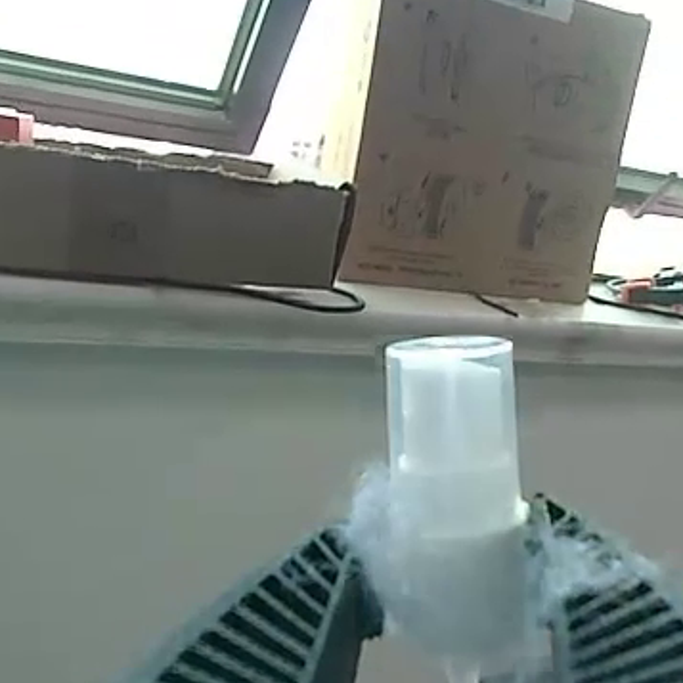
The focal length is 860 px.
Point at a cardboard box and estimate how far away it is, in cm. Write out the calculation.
Position in the image: (44, 205)
Edges: (119, 278), (129, 150)
Size in pixels = sqrt((129 - 119)**2 + (278 - 150)**2) = 128 px
Physical size ~ 5.8 cm
Depth = focal length * physical size / size in pixels = 860 * 5.8 / 128 = 39.0 cm
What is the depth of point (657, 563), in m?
0.68
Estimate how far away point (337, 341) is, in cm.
48.0
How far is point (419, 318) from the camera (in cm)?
49.8
